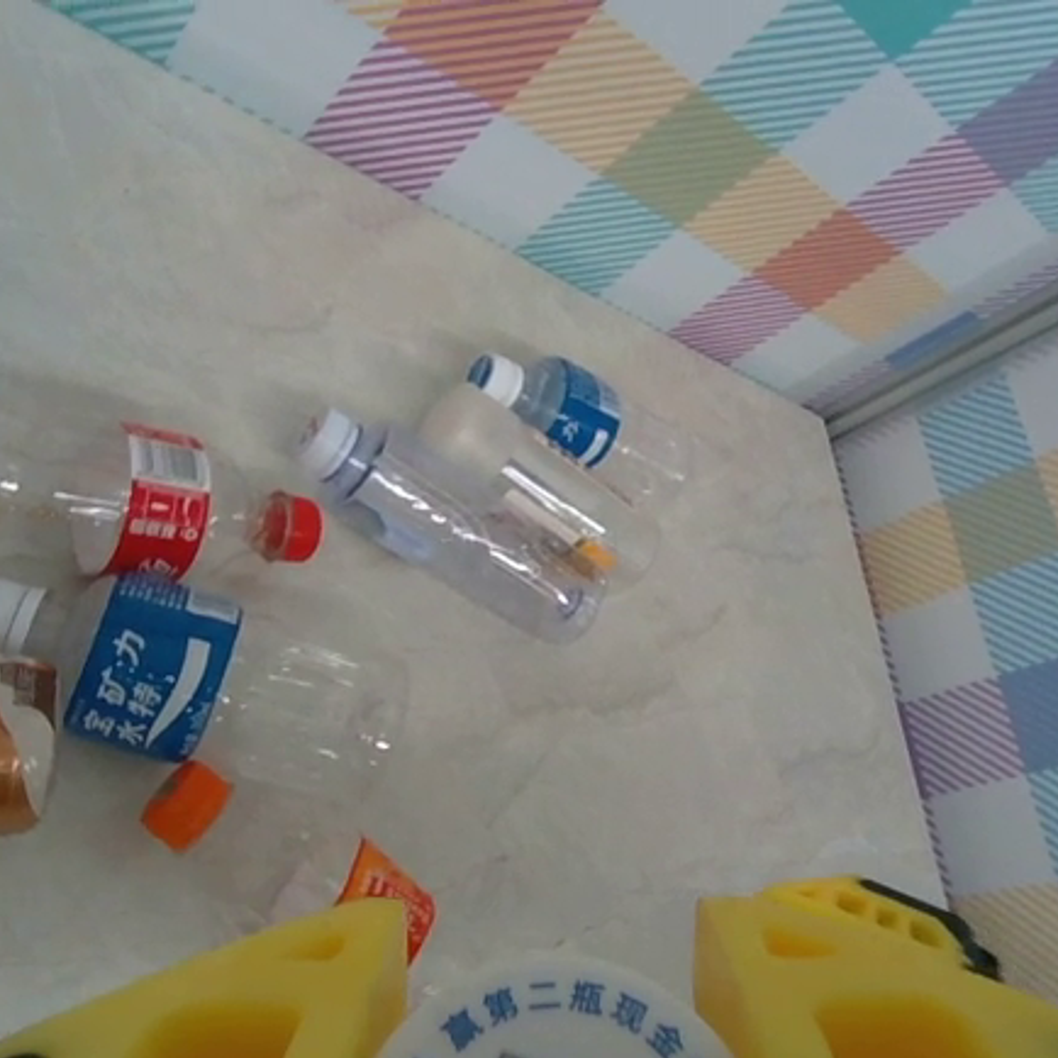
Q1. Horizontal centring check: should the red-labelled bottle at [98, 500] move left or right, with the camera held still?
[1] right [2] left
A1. [1] right

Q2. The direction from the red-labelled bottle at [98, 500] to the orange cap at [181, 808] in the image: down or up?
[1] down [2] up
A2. [1] down

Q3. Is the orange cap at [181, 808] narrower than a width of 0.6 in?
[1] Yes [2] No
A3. [2] No

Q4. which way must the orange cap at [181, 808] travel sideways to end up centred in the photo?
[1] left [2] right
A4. [2] right

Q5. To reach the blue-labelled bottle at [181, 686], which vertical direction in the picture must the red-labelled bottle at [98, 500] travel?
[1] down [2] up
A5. [1] down

